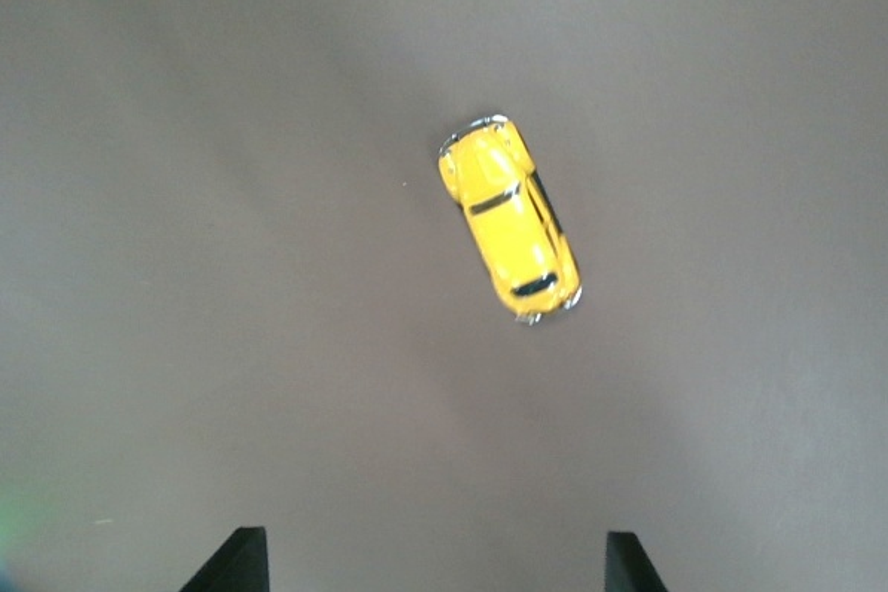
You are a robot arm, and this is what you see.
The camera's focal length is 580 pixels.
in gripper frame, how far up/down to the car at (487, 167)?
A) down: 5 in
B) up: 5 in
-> B) up: 5 in
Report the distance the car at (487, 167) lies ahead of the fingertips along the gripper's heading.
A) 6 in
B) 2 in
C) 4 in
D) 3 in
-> A) 6 in
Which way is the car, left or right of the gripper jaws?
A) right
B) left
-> A) right
